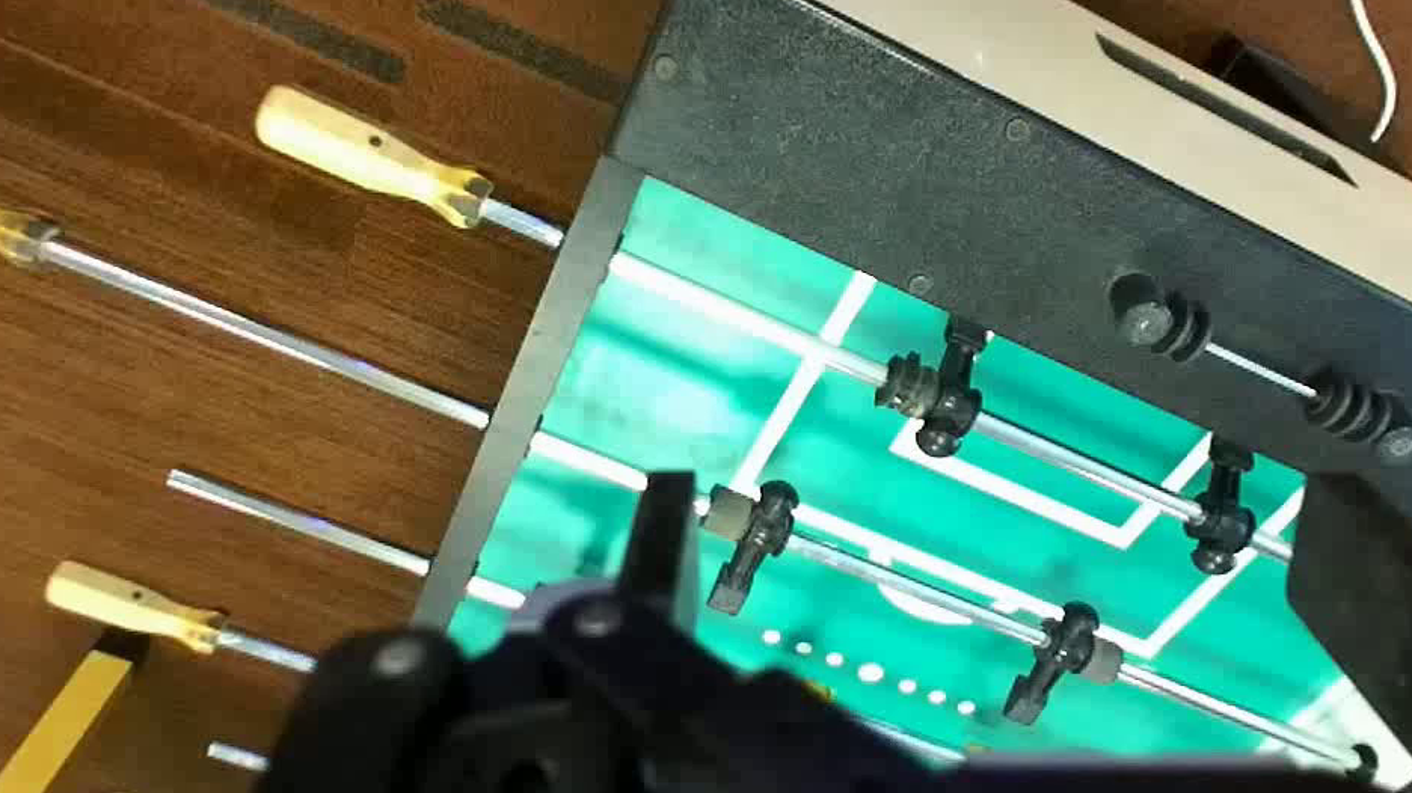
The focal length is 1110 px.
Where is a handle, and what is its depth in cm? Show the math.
Pixel: (311, 130)
Edge pixels: (258, 108), (481, 203)
Apparent size = sqrt((481 - 258)^2 + (203 - 108)^2) = 242 px
Actual size ≈ 13.4 cm
Depth = focal length * actual size / apparent size = 1110 * 13.4 / 242 = 61.5 cm
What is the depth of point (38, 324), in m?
2.072
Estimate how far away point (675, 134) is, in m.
0.566
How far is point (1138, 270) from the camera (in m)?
0.597
